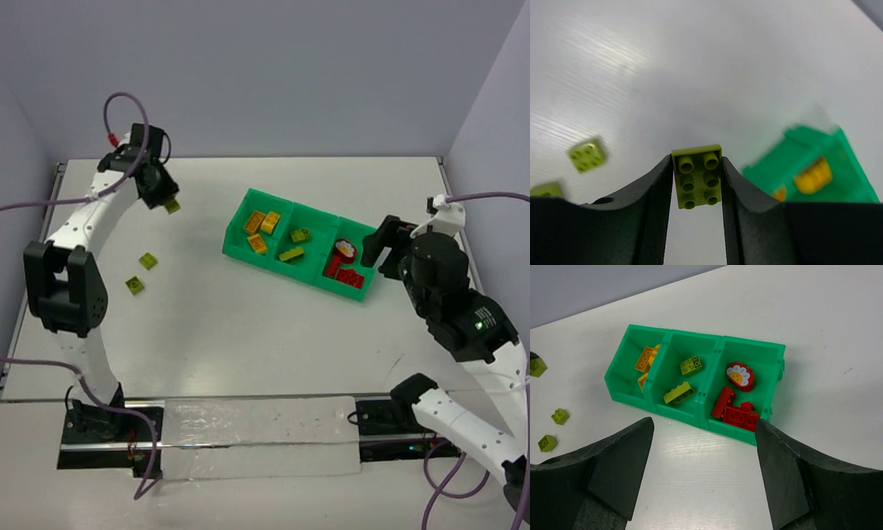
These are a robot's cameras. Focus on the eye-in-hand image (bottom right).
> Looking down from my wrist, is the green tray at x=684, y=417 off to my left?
Yes
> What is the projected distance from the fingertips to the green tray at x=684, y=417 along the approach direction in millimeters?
162 millimetres
